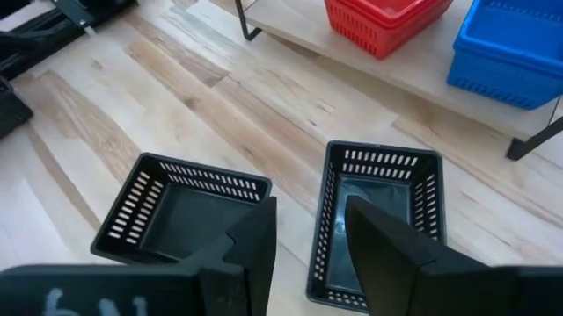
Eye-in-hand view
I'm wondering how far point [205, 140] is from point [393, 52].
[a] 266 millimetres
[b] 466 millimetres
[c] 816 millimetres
a
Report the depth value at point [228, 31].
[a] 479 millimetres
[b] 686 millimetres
a
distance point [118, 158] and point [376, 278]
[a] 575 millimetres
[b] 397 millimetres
b
